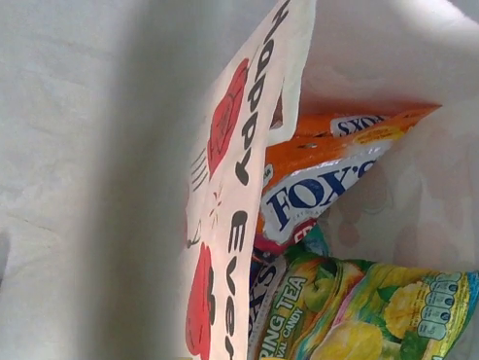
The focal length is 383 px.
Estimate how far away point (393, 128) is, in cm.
21.5
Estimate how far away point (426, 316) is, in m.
0.178
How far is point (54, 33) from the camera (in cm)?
34.0
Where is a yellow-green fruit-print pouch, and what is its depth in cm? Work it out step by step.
Location: (376, 325)
Opposite edges: (254, 322), (461, 331)
Size in the image = √((461 − 254)² + (331 − 322)²) = 207 px
True size ≈ 11.2 cm
Distance = focal length × true size ÷ size in the image = 383 × 11.2 ÷ 207 = 20.7 cm
